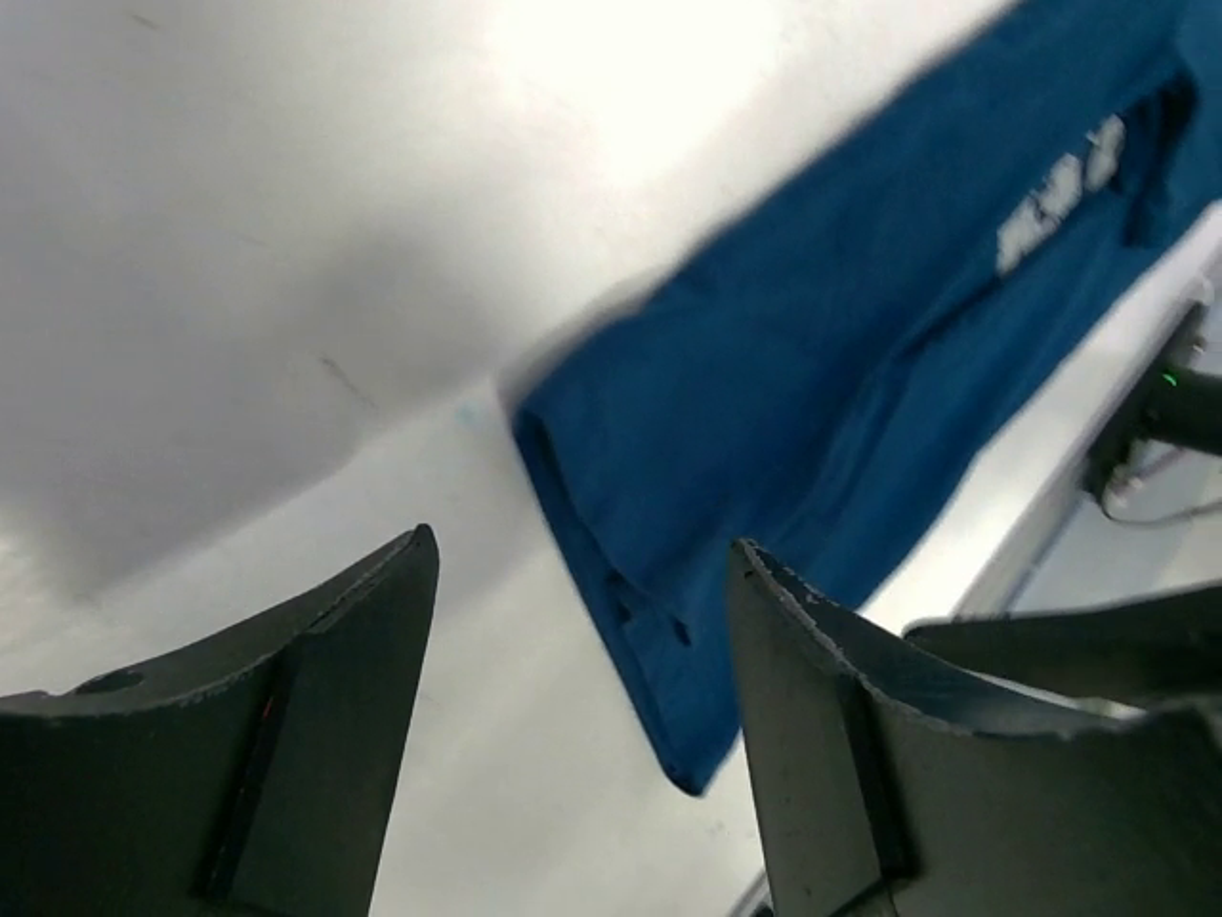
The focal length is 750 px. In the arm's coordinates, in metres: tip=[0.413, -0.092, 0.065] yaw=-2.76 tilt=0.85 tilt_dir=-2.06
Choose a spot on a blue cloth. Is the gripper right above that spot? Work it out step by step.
Blue cloth: pixel (808, 386)
Where the gripper would land: (442, 470)
Offset right in the image: about 0.149 m
Offset up in the image: about -0.003 m
Image right, in the arm's axes = (cos(yaw), sin(yaw)) = (cos(-2.76), sin(-2.76)) = (-0.928, -0.372)
Image up, in the arm's axes = (-sin(yaw), cos(yaw)) = (0.372, -0.928)
Move = offset right * image right + offset up * image up = 0.149 * (-0.928, -0.372) + (-0.003) * (0.372, -0.928) = (-0.139, -0.053) m
Goal = tip + move = (0.413, -0.092) + (-0.139, -0.053) = (0.274, -0.145) m
Length of the move = sqrt((-0.139)^2 + (-0.053)^2) = 0.149 m
Lined up (within 0.02 m)? 0.149 >= 0.02, so no
